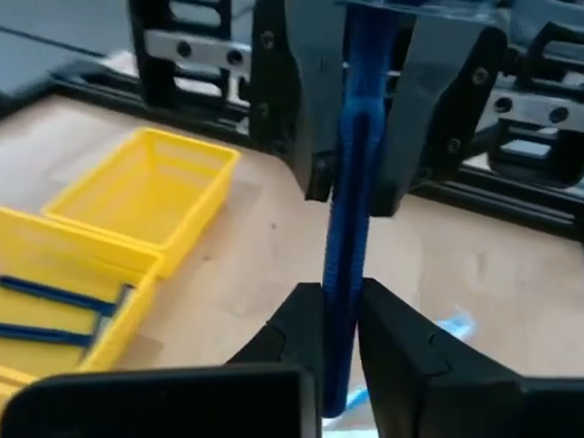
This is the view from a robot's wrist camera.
Point (427, 78) is how far from the dark blue razor at (347, 219) in cm? Roughly is fine. 6
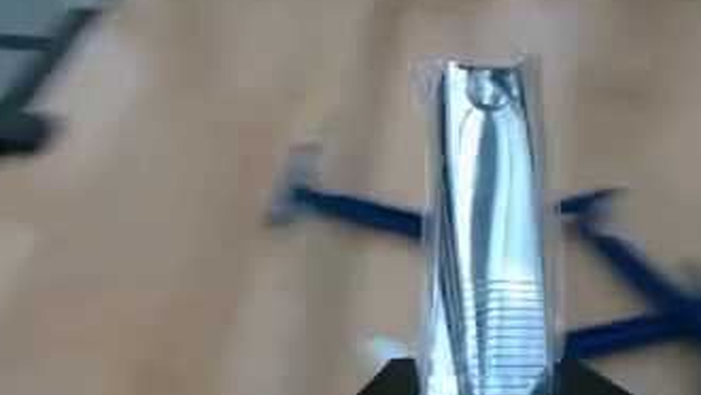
Point (682, 181) is how far from point (372, 79) in cm? Roughly is fine. 16
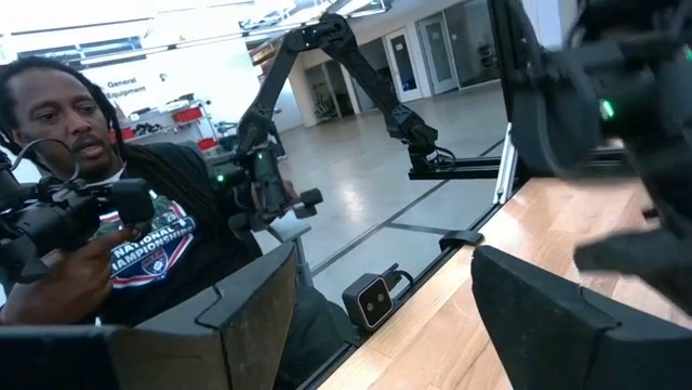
Point (420, 203) is how far from point (504, 27) in cm? Roughly is fine. 242
